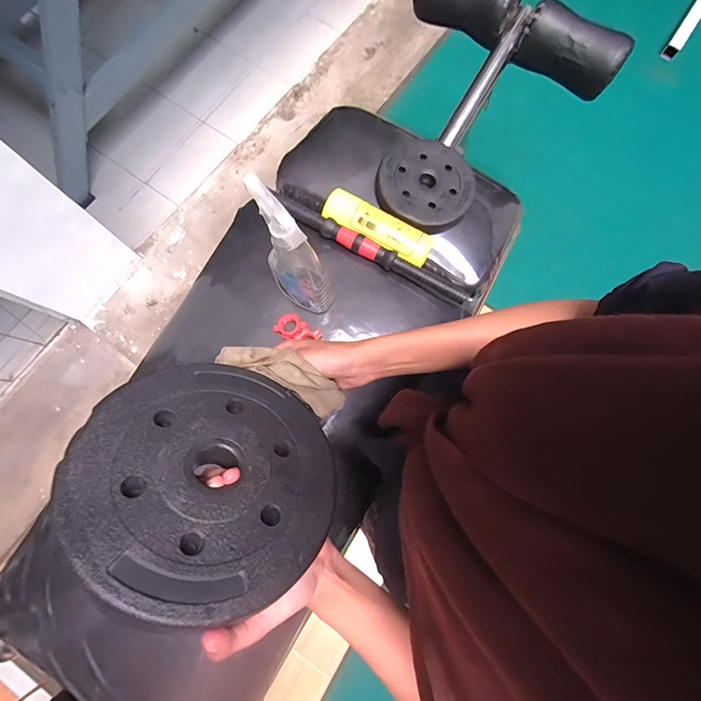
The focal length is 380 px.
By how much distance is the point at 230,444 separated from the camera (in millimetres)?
270

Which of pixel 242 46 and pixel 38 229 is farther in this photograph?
pixel 242 46

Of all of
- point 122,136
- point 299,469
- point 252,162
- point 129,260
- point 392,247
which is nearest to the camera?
point 299,469

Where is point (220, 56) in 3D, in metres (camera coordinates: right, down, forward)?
(-0.627, -1.419, 1.822)

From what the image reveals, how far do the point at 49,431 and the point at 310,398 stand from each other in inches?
50.59

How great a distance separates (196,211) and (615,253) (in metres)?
1.697

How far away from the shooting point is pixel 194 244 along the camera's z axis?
50.76 inches

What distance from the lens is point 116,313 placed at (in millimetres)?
1220

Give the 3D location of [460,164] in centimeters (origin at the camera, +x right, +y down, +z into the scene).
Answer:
(20.1, -34.3, 70.2)

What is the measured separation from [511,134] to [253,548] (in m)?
1.449

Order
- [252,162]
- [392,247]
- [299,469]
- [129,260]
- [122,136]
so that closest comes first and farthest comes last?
[299,469] → [392,247] → [129,260] → [252,162] → [122,136]

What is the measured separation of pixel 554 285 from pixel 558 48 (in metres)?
1.002

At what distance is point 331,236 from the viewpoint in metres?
0.639

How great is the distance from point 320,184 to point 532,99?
2.585 ft

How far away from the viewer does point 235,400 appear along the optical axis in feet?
0.970

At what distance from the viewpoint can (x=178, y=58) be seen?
70.21 inches

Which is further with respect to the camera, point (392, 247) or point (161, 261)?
point (161, 261)

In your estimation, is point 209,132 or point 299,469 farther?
point 209,132

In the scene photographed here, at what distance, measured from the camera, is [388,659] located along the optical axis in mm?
283

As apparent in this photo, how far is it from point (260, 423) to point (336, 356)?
92mm

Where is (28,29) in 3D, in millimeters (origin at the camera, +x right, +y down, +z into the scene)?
(-1209, -1205, 1407)

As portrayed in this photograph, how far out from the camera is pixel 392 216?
2.111ft

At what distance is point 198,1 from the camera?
1688mm
